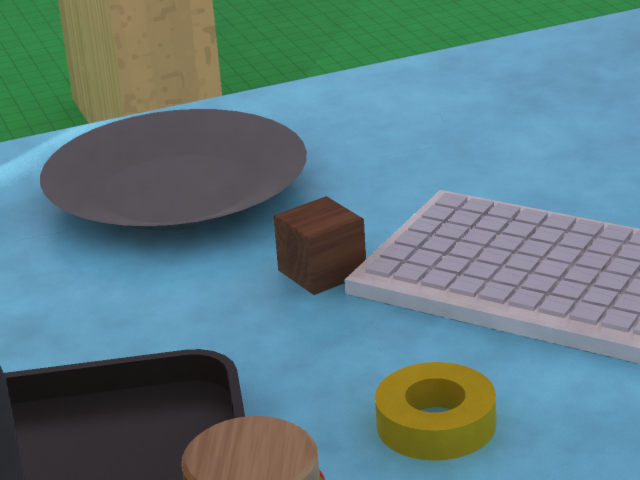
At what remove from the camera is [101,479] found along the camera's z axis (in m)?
0.807

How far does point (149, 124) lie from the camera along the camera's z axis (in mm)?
1162

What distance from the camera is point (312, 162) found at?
1.131 m

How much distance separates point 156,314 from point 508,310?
0.705ft

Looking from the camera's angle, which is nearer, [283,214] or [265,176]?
[283,214]

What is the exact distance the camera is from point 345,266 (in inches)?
38.16

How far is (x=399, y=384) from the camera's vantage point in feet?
2.750

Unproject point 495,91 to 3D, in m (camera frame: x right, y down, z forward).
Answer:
(0.137, -0.116, 1.223)

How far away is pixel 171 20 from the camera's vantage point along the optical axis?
258.3cm

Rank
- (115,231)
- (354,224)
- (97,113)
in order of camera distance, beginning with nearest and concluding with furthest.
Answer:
(354,224) < (115,231) < (97,113)

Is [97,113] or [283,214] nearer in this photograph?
[283,214]

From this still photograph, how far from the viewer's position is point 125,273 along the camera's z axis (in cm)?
100.4

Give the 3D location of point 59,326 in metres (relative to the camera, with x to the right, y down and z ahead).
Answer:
(-0.158, 0.053, 0.951)

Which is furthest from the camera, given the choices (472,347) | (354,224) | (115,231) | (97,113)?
(97,113)

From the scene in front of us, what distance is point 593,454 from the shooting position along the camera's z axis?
80.5 centimetres

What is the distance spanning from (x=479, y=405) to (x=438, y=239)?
18.7cm

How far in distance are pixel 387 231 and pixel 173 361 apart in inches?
8.39

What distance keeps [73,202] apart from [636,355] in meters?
0.405

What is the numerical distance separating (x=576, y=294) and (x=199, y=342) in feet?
0.731

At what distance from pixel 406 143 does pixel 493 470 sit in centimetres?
39.9

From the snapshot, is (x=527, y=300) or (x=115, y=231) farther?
(x=115, y=231)

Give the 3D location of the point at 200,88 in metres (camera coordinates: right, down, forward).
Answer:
(-0.203, -0.257, 2.655)

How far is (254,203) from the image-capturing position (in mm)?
1028
